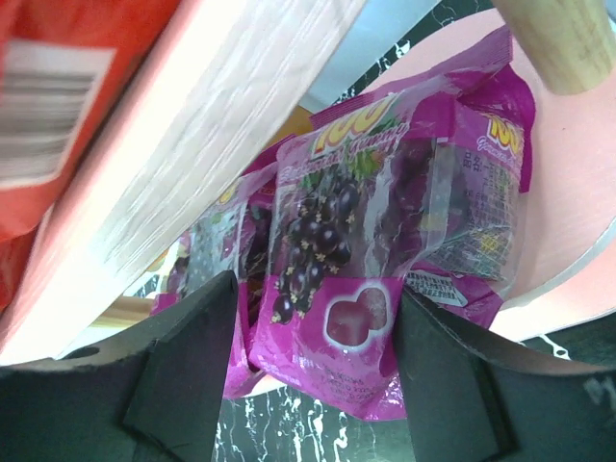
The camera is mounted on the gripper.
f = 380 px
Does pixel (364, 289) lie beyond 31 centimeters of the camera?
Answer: no
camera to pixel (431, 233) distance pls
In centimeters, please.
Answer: approximately 12.5 centimeters
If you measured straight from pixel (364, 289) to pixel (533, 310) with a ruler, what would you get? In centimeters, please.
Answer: approximately 25.4 centimeters
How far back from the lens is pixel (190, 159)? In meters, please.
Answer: approximately 0.061 meters
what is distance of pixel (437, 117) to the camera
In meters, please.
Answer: approximately 0.133 meters
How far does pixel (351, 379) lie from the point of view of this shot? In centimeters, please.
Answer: approximately 13.2 centimeters
